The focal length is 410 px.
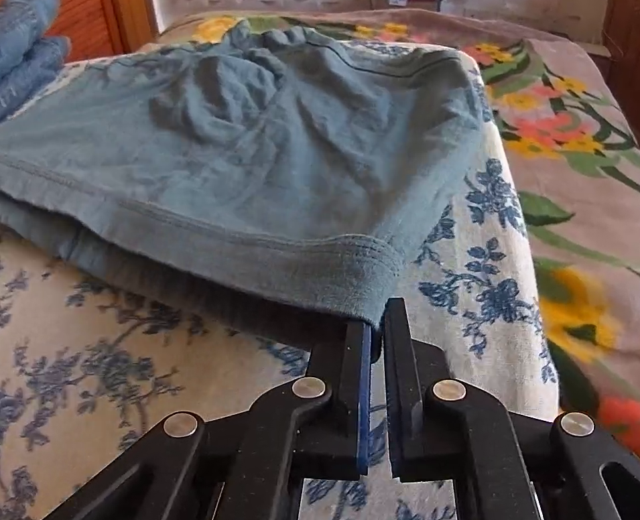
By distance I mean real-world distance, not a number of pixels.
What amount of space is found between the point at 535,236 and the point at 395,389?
0.531 meters

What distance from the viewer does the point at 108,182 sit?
229mm

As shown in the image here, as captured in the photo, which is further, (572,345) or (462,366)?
(572,345)

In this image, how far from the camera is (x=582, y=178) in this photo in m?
0.601

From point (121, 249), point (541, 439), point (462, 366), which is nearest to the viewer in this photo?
point (541, 439)

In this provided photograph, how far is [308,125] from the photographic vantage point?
26.3 cm

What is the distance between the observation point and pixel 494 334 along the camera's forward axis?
15.9 centimetres

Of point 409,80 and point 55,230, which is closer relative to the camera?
point 55,230

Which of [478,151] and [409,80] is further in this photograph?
[409,80]

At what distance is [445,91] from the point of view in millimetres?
264

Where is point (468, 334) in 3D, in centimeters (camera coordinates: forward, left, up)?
(16.1, -6.0, -3.2)

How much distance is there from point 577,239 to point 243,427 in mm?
583

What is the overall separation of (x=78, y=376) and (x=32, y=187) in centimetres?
13.7

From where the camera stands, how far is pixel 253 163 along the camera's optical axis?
24.0 cm

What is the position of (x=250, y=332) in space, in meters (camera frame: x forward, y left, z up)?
(0.165, 0.028, -0.030)

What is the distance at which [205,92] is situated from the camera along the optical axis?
0.298 metres

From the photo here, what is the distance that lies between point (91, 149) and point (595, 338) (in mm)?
547

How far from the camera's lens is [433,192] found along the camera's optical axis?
8.14 inches

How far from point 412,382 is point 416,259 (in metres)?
0.110

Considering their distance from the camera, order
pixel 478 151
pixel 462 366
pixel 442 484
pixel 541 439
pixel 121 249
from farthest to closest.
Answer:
pixel 478 151 > pixel 121 249 > pixel 462 366 > pixel 442 484 > pixel 541 439

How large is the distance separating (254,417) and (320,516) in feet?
0.242

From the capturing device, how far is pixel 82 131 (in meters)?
0.294

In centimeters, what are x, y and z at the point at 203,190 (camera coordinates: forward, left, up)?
(22.0, 6.5, 3.7)
